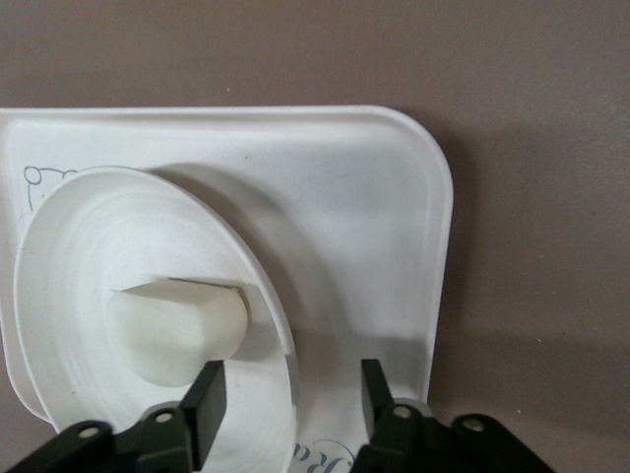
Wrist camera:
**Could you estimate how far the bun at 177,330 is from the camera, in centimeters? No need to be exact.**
16 cm

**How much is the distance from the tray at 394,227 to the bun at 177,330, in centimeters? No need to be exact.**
10 cm

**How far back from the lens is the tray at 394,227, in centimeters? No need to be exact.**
16 cm

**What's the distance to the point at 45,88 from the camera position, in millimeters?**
237 mm

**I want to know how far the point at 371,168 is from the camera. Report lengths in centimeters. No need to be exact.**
16 cm

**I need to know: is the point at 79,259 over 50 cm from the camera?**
nope

